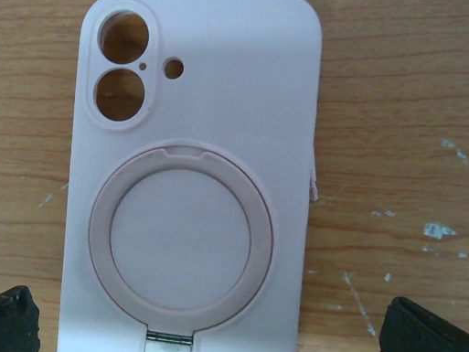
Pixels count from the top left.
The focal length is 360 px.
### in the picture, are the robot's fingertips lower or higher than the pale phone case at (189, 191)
Lower

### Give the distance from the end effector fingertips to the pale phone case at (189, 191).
Approx. 1.3 in

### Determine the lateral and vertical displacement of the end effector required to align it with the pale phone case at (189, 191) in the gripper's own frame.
0.3 in left, 0.8 in up

